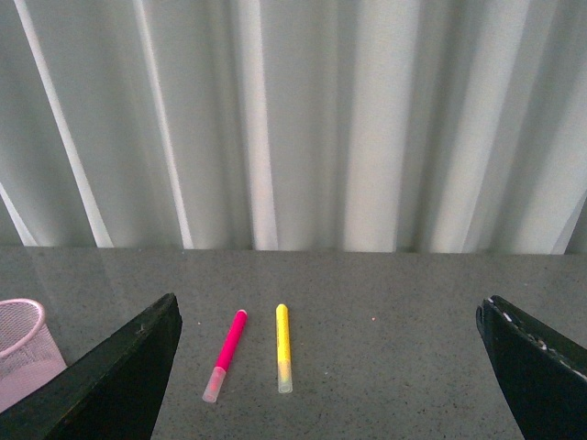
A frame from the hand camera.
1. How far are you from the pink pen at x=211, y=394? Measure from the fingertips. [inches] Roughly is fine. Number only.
14
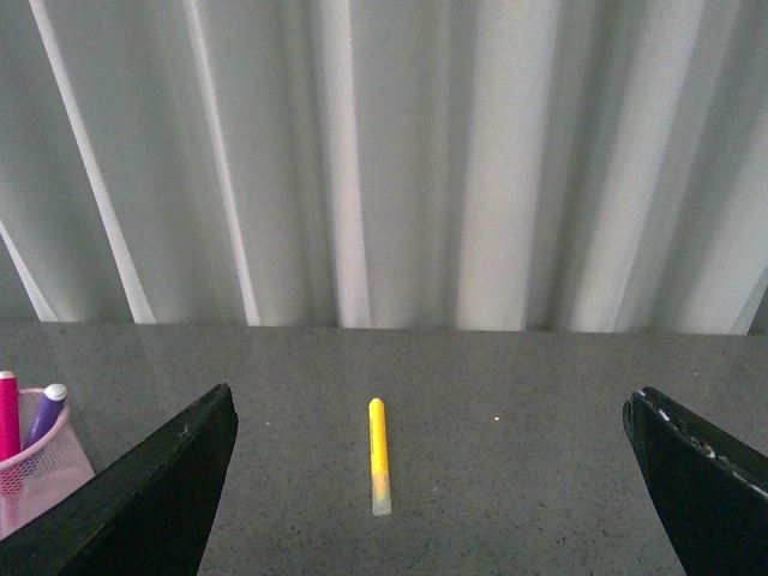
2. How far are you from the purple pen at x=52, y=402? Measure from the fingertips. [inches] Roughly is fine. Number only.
15
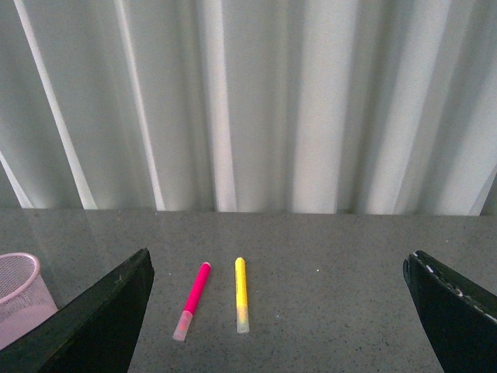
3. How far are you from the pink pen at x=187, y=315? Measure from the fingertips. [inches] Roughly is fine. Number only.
14
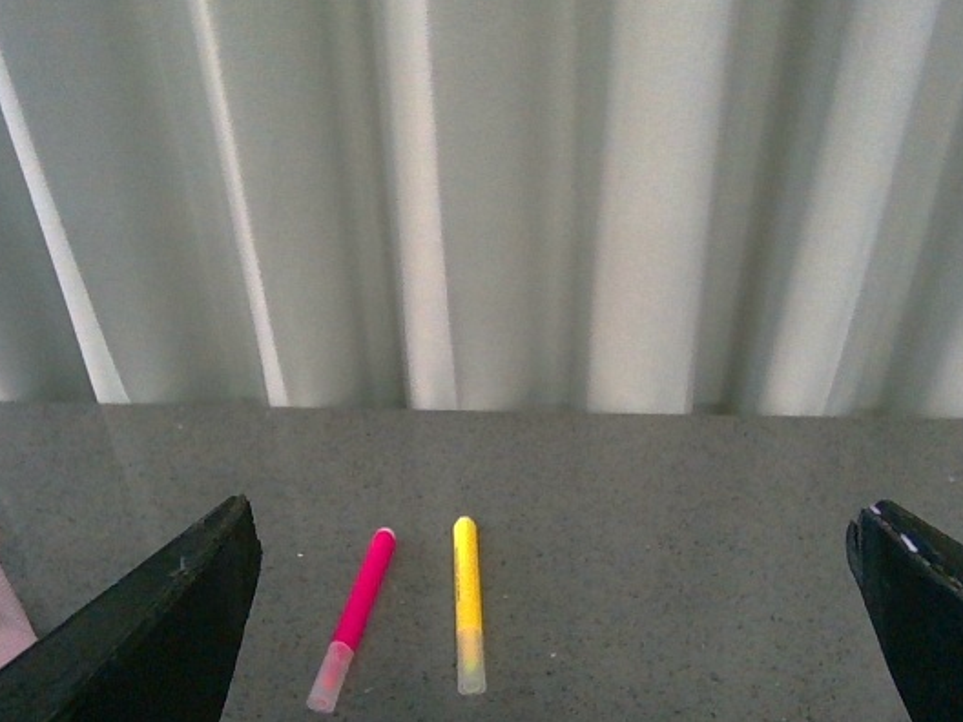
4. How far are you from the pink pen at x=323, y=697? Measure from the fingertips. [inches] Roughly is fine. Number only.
14
